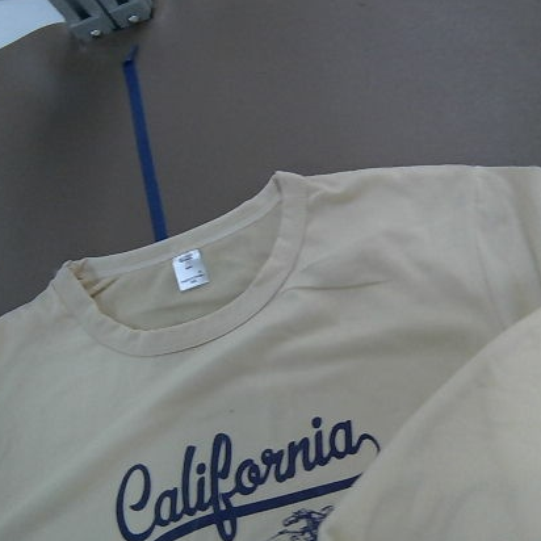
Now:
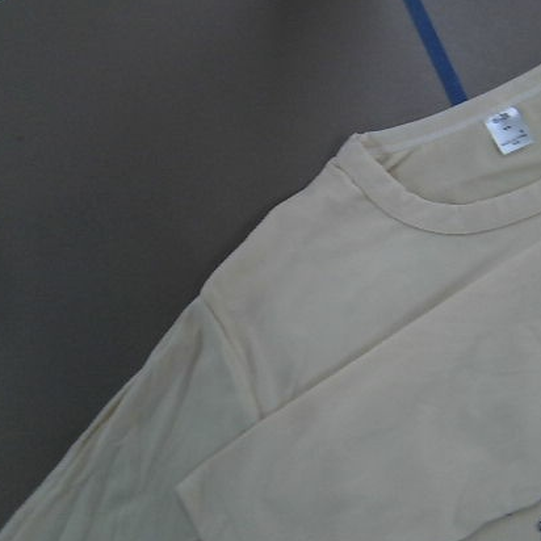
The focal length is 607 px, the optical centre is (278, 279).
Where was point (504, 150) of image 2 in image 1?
[182, 287]
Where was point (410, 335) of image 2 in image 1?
[83, 436]
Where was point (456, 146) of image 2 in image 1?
[148, 279]
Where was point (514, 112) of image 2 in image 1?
[196, 254]
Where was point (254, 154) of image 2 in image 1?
[1, 267]
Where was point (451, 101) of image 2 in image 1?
[155, 238]
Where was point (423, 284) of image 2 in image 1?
[101, 394]
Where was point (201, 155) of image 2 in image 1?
out of view
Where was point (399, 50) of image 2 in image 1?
[123, 189]
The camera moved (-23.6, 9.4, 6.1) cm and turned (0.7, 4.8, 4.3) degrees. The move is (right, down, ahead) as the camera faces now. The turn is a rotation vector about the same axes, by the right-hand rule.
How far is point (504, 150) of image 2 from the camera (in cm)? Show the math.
In image 1: (182, 287)
Lens distortion: small
With the camera's turn undone = (182, 287) rotated by (-0.7, -4.8, -4.3) degrees = (130, 304)
Shift in x = 130 - 504 = -374 px
Pixels from centre = 130 - 278 = -148 px
Depth = (focal length × move right - pixels from centre × move ahead) / shift = (607 × (-23.6) - (-148) × 6.1) / (-374) = (-14325.2 - (-902.8)) / (-374) = -13422.4 / (-374) = 35.9 cm
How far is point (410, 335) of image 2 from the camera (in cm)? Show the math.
In image 1: (83, 436)
Lens distortion: small
With the camera's turn undone = (83, 436) rotated by (-0.7, -4.8, -4.3) degrees = (38, 465)
Shift in x = 38 - 410 = -372 px
Pixels from centre = 38 - 278 = -240 px
Depth = (focal length × move right - pixels from centre × move ahead) / shift = (607 × (-23.6) - (-240) × 6.1) / (-372) = (-14325.2 - (-1464)) / (-372) = -12861.2 / (-372) = 34.6 cm
